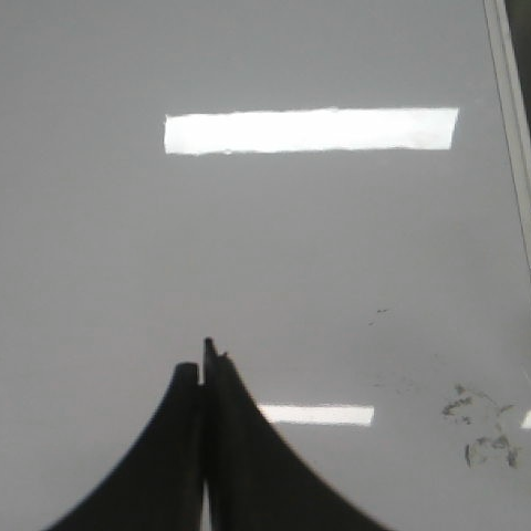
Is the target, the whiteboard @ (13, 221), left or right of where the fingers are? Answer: left
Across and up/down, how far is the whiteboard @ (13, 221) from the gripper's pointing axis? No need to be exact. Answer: 17 cm to the left, then 7 cm down
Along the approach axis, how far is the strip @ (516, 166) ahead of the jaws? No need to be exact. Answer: 36 cm
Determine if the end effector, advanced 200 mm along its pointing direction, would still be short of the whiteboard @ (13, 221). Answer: yes
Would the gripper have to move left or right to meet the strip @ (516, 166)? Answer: right
